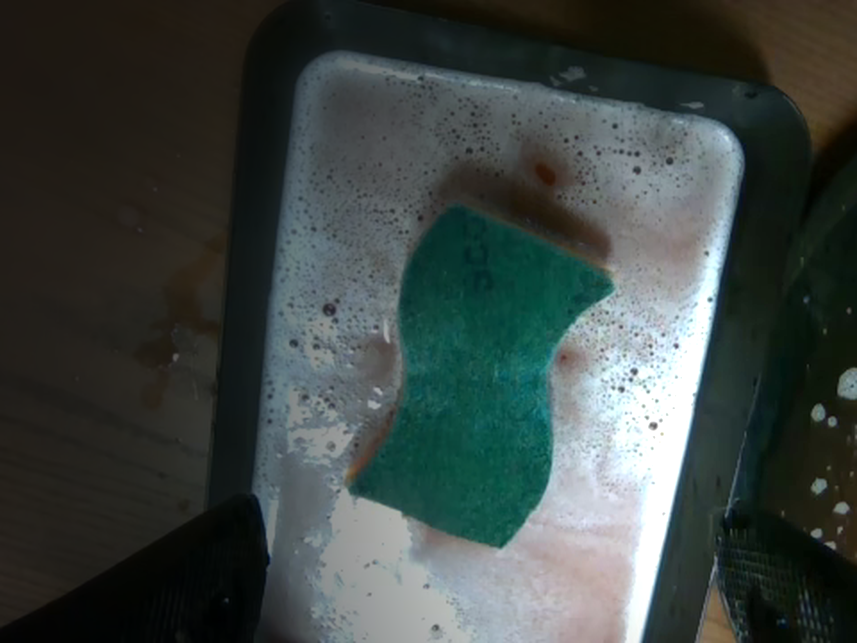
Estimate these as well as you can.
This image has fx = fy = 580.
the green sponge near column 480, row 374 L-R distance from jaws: Left by 4 millimetres.
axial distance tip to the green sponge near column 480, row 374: 111 millimetres.
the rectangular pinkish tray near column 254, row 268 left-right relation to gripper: Left.
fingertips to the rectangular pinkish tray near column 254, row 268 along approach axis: 127 millimetres.
